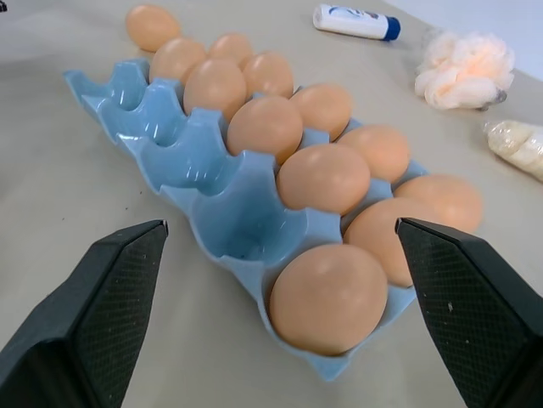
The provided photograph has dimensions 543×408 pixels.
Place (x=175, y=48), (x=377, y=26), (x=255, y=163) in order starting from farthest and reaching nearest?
(x=377, y=26)
(x=175, y=48)
(x=255, y=163)

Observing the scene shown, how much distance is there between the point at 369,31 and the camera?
490 mm

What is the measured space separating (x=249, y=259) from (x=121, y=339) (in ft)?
0.338

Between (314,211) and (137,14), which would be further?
(137,14)

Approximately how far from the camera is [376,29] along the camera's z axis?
19.31 inches

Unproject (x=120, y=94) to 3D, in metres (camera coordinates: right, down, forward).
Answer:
(-0.102, -0.075, 0.232)

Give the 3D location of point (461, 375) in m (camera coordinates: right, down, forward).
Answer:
(0.041, 0.037, 0.070)

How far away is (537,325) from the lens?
0.181 ft

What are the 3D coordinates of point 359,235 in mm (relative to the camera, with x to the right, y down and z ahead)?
(45, 16, 163)

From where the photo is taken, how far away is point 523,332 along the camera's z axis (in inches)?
2.18

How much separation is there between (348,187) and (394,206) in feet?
0.081

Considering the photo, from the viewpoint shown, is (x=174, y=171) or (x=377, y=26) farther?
(x=377, y=26)

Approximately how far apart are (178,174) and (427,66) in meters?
0.336

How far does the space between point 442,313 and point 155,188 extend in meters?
0.144

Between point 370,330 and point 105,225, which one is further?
point 105,225

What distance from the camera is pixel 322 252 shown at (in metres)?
0.136

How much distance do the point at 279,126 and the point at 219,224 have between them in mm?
68

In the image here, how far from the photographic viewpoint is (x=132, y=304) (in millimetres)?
76

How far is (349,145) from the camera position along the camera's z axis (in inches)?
8.03

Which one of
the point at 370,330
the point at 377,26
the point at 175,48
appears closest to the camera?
the point at 370,330

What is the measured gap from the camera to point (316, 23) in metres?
0.481

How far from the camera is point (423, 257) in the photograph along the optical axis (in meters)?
0.089
